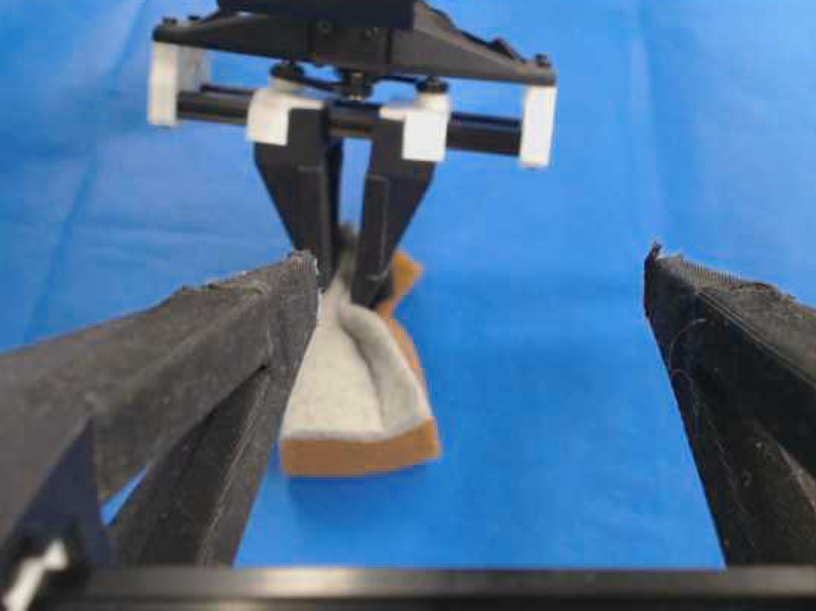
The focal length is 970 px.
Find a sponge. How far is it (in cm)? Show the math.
Location: (359, 417)
Edge pixels: (341, 270), (363, 474)
Span in the image = sqrt((363 - 341)^2 + (474 - 270)^2) = 205 px
Actual span: about 7.8 cm
Depth = focal length * actual span / span in the image = 970 * 7.8 / 205 = 36.9 cm
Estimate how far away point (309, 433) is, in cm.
33.8
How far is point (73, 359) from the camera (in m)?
0.107
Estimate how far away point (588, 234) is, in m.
0.427
